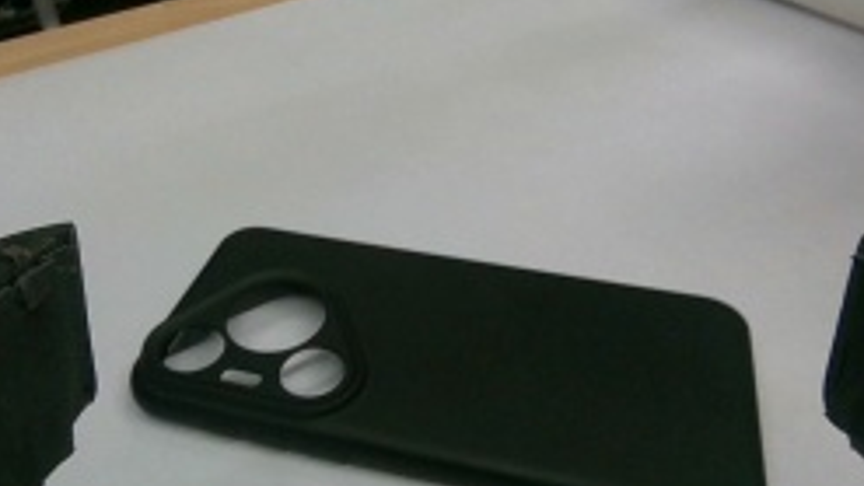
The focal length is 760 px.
<question>Longest side of the black phone case near column 550, row 389 — how long?
[A] 16 cm
[B] 33 cm</question>
<answer>[A]</answer>
